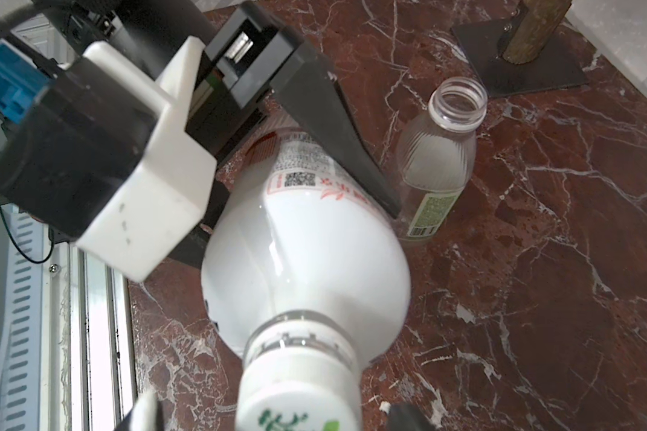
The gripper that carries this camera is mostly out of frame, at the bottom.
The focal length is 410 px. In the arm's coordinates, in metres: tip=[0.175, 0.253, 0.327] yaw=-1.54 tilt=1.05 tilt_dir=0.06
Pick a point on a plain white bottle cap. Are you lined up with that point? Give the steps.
Plain white bottle cap: at (298, 401)
Spot straight below the gripper: (273, 419)
Gap right in the picture ≈ 0.005 m
Gap up in the picture ≈ 0.002 m
Picture right, in the arm's axes = (cos(yaw), sin(yaw)) = (cos(-1.54), sin(-1.54)) = (0.031, -1.000)
Picture up, in the arm's axes = (-sin(yaw), cos(yaw)) = (1.000, 0.031)
Move = gap right × picture right + gap up × picture up = 0.005 × (0.031, -1.000) + 0.002 × (1.000, 0.031) = (0.002, -0.005) m
Goal = tip + move = (0.175, 0.253) + (0.002, -0.005) = (0.177, 0.248) m
Distance to move = √(0.002² + (-0.005)²) = 0.005 m
Lined up (within 0.02 m)? 0.005 < 0.02, so yes
